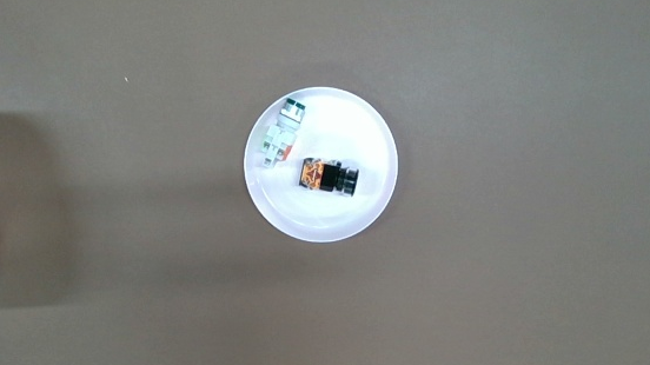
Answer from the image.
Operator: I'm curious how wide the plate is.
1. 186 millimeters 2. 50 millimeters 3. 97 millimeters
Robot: 1.
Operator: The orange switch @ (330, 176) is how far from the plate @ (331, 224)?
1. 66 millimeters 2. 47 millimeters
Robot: 1.
